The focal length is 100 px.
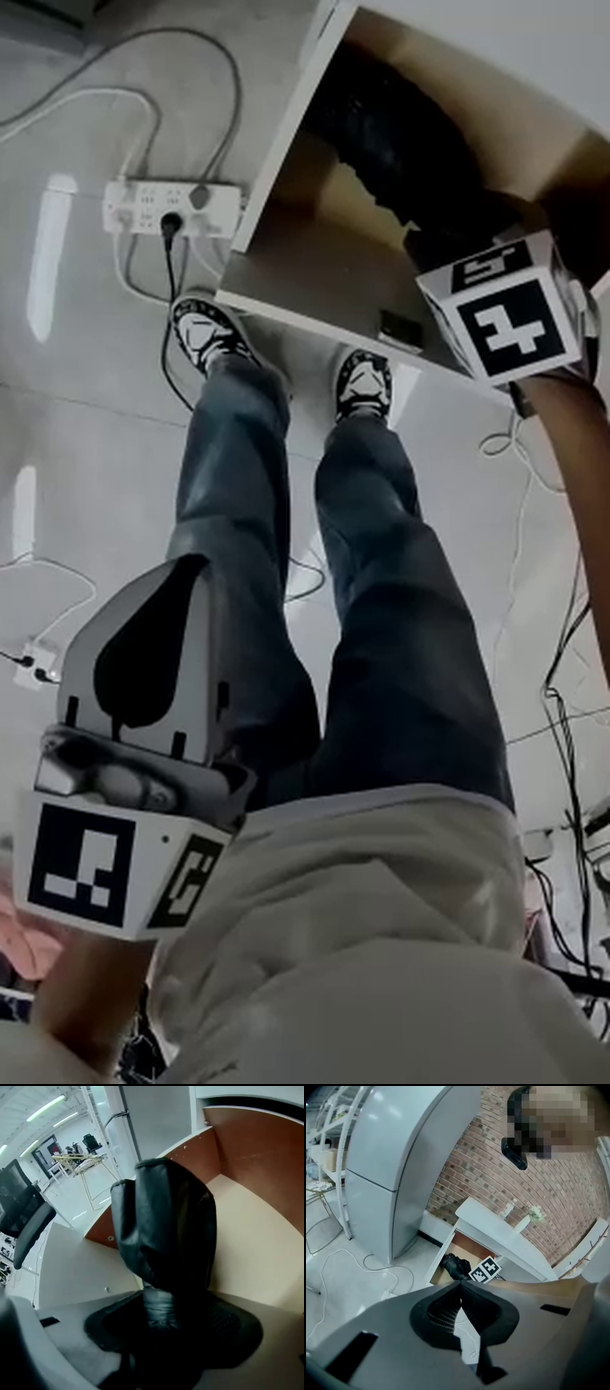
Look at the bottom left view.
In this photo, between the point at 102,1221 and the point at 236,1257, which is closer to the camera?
the point at 236,1257

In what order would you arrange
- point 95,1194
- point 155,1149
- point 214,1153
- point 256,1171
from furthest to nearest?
point 95,1194 → point 155,1149 → point 214,1153 → point 256,1171

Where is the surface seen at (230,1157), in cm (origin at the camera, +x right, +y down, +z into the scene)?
(11.9, -13.2, 11.2)

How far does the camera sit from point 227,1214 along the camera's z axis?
134 mm

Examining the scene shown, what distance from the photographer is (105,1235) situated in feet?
0.577

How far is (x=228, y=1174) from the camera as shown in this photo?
0.144 meters

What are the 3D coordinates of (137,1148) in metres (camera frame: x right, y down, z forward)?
(-0.073, -0.362, 0.355)

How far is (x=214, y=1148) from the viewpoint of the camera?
0.120 meters

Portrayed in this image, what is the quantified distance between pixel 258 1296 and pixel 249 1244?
7.2cm

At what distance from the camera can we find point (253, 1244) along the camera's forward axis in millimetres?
101

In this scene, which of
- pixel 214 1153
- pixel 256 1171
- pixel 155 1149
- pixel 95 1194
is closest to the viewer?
pixel 256 1171

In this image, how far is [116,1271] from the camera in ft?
0.556

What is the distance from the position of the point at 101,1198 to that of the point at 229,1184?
1.505 meters

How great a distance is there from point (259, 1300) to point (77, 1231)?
0.284 m

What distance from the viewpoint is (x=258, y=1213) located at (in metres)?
0.107

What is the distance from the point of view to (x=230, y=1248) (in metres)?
0.118

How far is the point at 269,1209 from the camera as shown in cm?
9.7

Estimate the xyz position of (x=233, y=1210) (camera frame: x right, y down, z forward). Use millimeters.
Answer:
(126, -44, 130)

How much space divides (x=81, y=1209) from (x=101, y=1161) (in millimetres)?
765

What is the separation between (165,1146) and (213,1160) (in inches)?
14.63

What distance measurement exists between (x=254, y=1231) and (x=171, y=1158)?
157 millimetres

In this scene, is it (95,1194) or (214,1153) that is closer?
(214,1153)
